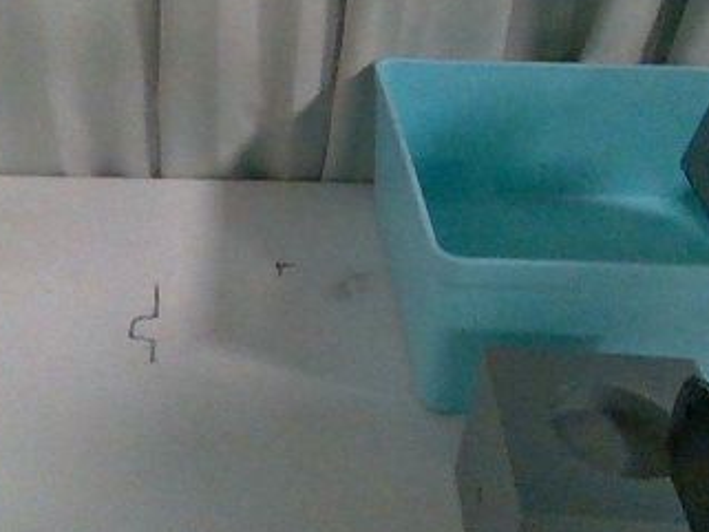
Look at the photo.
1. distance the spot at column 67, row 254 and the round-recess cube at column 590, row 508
35.8 centimeters
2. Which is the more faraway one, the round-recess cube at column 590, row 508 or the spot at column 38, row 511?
The spot at column 38, row 511
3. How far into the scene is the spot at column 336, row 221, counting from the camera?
61.4 centimeters
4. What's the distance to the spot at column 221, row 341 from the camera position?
50.5 centimeters
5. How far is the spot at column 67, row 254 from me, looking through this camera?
55.3 centimeters
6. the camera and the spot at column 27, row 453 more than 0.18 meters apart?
Yep
